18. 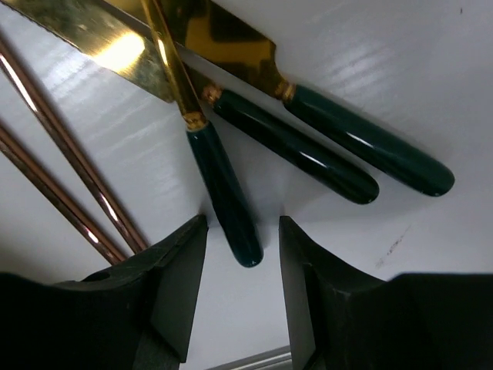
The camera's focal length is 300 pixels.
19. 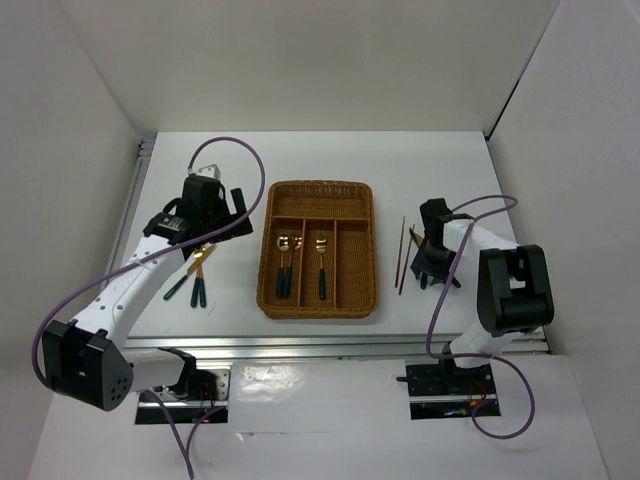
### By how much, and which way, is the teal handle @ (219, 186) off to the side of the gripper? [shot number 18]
7 millimeters to the left

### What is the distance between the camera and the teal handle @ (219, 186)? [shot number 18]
Approx. 121 millimeters

